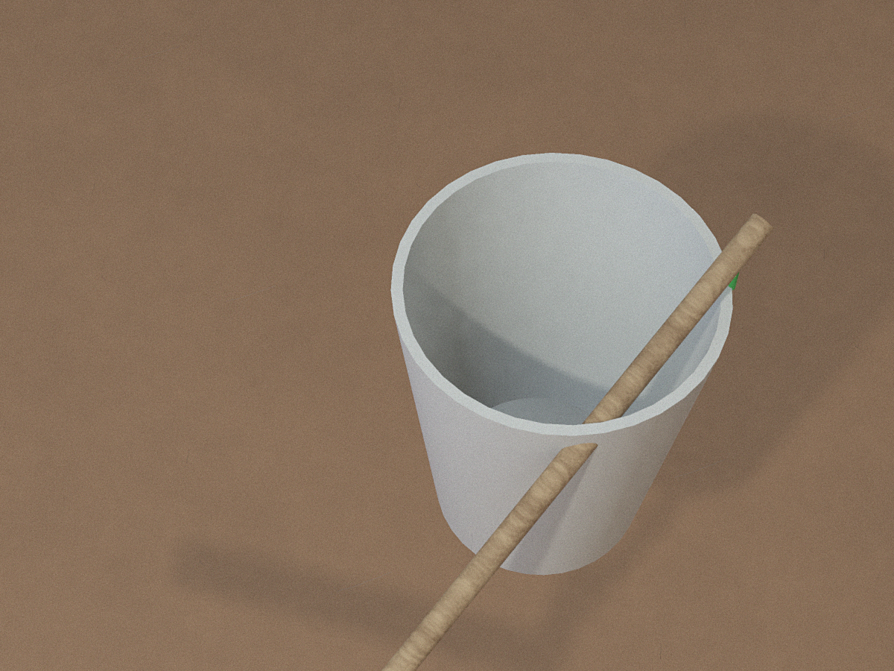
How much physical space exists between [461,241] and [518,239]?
0.02 m

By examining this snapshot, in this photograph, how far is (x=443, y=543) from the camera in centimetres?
90.9

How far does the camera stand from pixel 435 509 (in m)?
0.92

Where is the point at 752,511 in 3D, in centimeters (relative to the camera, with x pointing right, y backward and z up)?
(14.9, -92.1, -8.6)

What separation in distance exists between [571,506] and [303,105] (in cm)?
59.1

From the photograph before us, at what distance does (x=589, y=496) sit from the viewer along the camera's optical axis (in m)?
0.50

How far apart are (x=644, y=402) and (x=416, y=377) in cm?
9.5

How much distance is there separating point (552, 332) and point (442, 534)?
1.214 feet

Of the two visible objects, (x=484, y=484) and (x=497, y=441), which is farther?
(x=484, y=484)

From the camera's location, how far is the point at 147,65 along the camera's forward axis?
1068 millimetres

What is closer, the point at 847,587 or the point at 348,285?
the point at 847,587

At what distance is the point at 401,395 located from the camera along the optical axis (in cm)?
95.3

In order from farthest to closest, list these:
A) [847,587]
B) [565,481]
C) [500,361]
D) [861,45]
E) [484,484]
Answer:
[861,45]
[847,587]
[500,361]
[484,484]
[565,481]

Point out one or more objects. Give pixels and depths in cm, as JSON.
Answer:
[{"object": "cup", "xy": [548, 343], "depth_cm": 55.9}]

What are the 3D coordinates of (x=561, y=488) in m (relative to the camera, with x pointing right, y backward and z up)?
(0.028, -0.463, -0.037)

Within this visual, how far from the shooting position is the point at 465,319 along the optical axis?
1.764 feet

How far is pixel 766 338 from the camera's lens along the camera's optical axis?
38.44 inches

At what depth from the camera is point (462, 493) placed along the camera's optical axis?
51.8 centimetres
